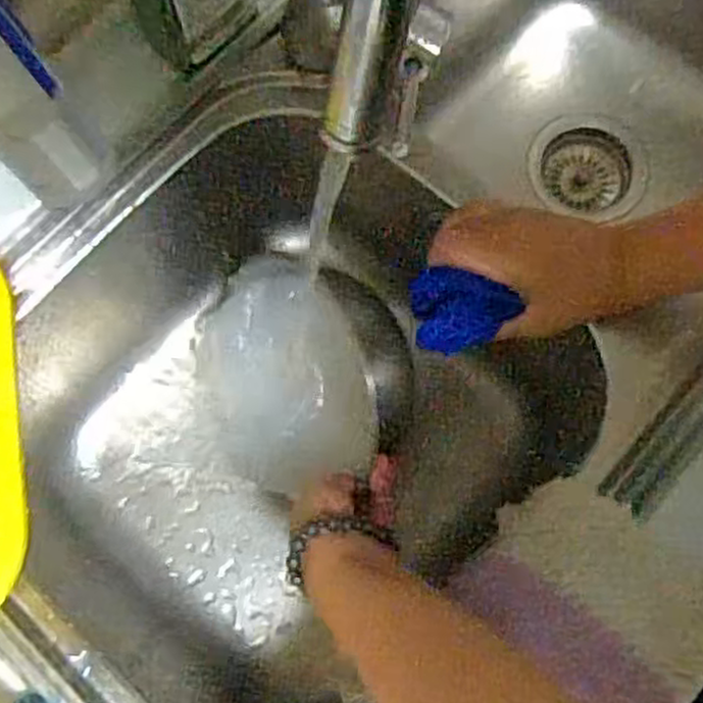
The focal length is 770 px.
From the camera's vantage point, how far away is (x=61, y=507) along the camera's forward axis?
0.654m

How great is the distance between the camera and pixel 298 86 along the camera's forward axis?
0.549 m

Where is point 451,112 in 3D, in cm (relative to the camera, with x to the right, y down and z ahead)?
(10.0, -23.9, 76.4)

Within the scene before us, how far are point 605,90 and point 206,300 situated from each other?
0.426 meters

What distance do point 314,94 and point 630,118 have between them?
34.2cm

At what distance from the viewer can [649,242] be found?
1.437 feet

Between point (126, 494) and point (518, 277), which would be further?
point (126, 494)

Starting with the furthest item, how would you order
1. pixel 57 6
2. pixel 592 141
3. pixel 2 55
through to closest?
pixel 592 141 → pixel 57 6 → pixel 2 55

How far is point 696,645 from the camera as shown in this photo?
0.442 meters

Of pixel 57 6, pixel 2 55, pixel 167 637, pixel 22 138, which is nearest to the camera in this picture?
pixel 2 55

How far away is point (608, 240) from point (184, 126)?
11.83 inches

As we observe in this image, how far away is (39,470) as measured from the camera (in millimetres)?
654

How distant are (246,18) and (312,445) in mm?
341

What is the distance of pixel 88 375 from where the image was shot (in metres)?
0.667

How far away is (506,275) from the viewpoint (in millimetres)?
460

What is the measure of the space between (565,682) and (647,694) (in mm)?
46

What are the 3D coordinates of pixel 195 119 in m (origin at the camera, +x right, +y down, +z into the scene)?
(-0.111, -0.165, 0.545)

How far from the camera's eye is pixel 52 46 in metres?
0.513

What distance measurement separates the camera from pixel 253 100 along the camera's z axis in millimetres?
550

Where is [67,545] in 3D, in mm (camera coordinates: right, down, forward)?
(-236, 161, 644)

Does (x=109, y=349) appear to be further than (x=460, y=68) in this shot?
No

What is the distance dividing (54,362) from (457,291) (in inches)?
14.46

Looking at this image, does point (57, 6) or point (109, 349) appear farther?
point (109, 349)
